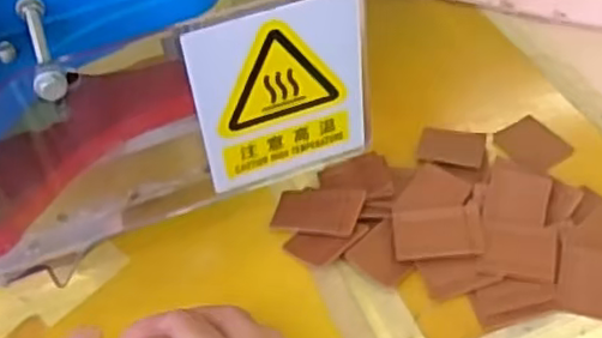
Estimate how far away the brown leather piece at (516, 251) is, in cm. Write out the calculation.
Edges: (482, 255), (558, 254)
Actual size ≈ 4.0 cm
Apparent size = √((558 - 482)² + (255 - 254)²) = 76 px
Focal length ≈ 780 px
Depth = focal length · actual size / apparent size = 780 · 4.0 / 76 = 41.1 cm
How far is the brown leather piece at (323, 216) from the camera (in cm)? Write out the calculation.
Edges: (276, 207), (361, 215)
Actual size ≈ 4.9 cm
Apparent size = √((361 - 276)² + (215 - 207)²) = 85 px
Depth = focal length · actual size / apparent size = 780 · 4.9 / 85 = 45.0 cm
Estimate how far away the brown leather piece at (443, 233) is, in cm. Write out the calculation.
Edges: (393, 238), (481, 230)
Actual size ≈ 4.8 cm
Apparent size = √((481 - 393)² + (238 - 230)²) = 88 px
Depth = focal length · actual size / apparent size = 780 · 4.8 / 88 = 42.5 cm
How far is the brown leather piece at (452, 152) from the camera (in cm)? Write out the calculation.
Edges: (417, 148), (487, 156)
Actual size ≈ 4.3 cm
Apparent size = √((487 - 417)² + (156 - 148)²) = 70 px
Depth = focal length · actual size / apparent size = 780 · 4.3 / 70 = 47.9 cm
